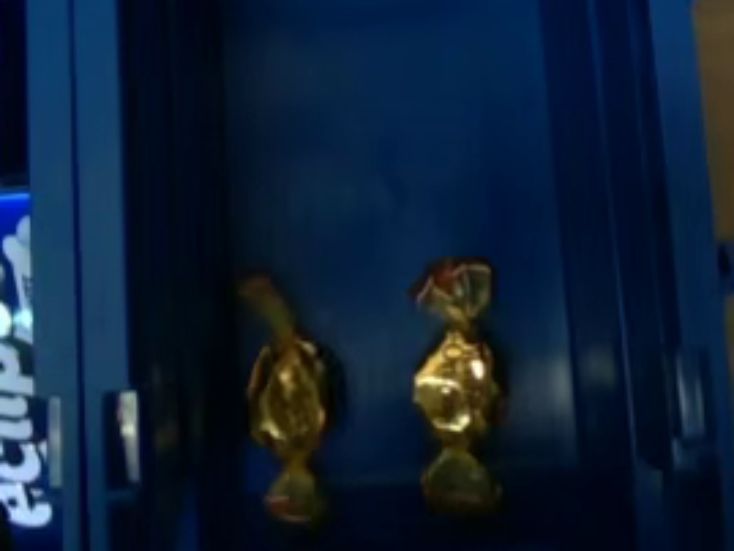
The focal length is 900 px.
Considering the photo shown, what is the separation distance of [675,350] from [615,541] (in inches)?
2.36

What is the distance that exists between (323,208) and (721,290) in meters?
0.106

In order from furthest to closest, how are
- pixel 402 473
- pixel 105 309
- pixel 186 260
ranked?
pixel 402 473, pixel 186 260, pixel 105 309

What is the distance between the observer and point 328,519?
0.206 m

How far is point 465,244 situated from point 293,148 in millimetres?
48

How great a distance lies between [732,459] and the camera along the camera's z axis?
13.6cm

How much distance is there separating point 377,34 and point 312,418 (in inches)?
3.75

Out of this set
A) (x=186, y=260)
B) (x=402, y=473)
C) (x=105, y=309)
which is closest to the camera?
(x=105, y=309)

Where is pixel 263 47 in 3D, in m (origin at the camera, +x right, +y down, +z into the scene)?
(-0.025, -0.056, 0.221)

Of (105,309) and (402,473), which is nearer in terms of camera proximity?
(105,309)

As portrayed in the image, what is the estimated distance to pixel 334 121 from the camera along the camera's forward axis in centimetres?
22.0

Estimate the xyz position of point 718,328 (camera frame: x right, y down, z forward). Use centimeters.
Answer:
(5.6, 0.8, 13.7)

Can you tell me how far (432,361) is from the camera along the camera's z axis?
0.208 m

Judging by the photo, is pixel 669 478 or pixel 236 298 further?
pixel 236 298

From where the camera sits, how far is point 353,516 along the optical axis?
0.207 m

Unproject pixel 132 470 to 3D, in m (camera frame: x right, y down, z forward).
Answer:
(-0.035, 0.029, 0.140)

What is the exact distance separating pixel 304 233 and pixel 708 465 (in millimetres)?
113

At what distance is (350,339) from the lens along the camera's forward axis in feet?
0.710

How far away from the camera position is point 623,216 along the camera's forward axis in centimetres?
16.2

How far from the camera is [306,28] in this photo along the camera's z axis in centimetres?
22.2

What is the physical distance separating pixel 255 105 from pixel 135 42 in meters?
0.070

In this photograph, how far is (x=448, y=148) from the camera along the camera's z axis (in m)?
0.219

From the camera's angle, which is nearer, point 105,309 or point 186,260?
point 105,309
